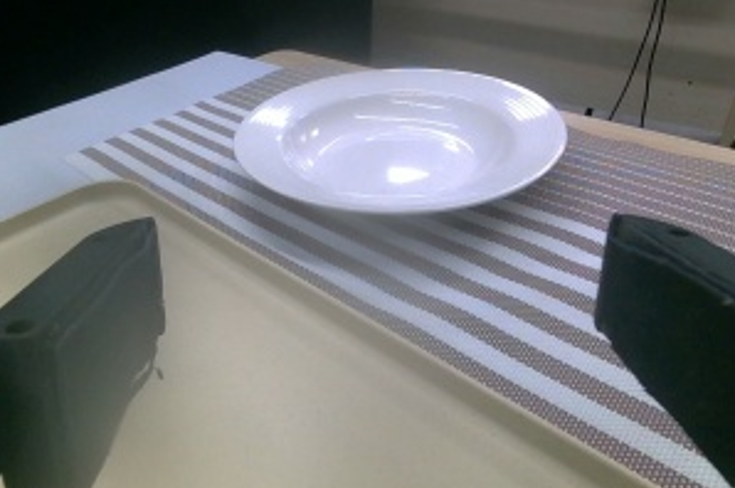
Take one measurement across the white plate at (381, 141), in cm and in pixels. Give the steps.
Real size ≈ 20.1 cm
Opposite edges: (235, 141), (563, 141)
Size in pixels = 563 − 235 = 328 px
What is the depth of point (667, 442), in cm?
19.1
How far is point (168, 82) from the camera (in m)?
0.56
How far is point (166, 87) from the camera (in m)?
0.55
